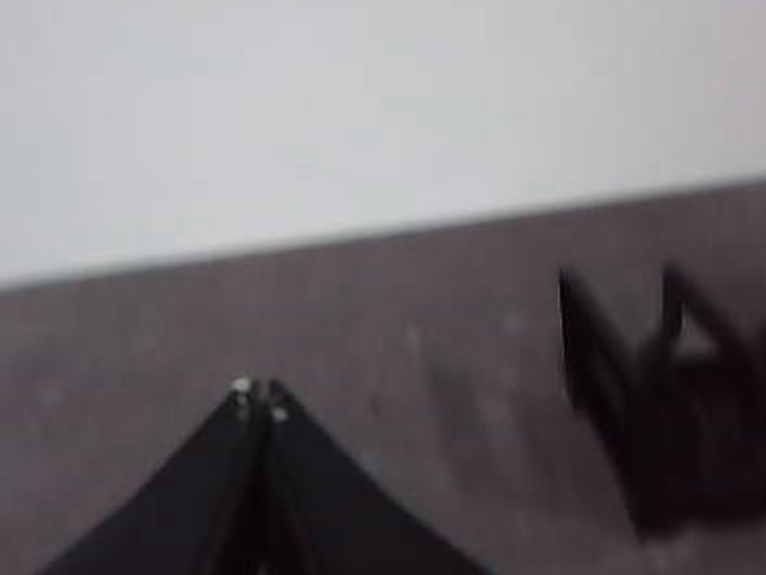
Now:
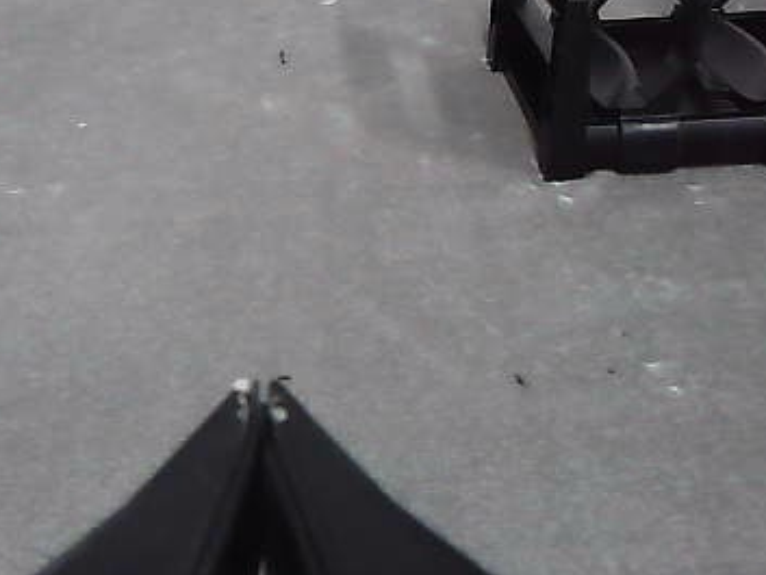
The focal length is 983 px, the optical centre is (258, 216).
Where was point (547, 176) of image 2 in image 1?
[640, 534]
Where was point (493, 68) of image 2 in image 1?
[575, 413]
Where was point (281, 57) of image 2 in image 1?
[373, 405]
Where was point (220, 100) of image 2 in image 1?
hidden
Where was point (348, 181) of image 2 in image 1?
hidden
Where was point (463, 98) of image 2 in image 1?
[549, 445]
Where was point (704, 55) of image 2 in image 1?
out of view
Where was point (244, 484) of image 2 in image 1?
on the gripper
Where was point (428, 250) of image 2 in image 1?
out of view
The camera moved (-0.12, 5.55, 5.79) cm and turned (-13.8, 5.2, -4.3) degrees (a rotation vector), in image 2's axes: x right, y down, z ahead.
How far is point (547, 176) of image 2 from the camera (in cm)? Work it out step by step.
Same point in image 1: (640, 534)
Lens distortion: small
With the camera's turn undone = (640, 534) rotated by (13.8, -5.2, 4.3) degrees = (510, 304)
Shift in y = 304 - 176 = 128 px
Pixels from centre = 304 - 216 = 88 px
Depth = (focal length * move down - pixels from centre * move ahead) / shift = (983 * 5.55 - 88 * 5.79) / 128 = (5455.65 - 509.52) / 128 = 4946.13 / 128 = 38.6 cm
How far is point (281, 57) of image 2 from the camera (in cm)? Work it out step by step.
Same point in image 1: (373, 405)
Lens distortion: small
With the camera's turn undone = (373, 405) rotated by (13.8, -5.2, 4.3) degrees = (276, 170)
Shift in y = 170 - 57 = 113 px
Pixels from centre = 170 - 216 = -46 px
Depth = (focal length * move down - pixels from centre * move ahead) / shift = (983 * 5.55 - (-46) * 5.79) / 113 = (5455.65 - (-266.34)) / 113 = 5721.99 / 113 = 50.6 cm
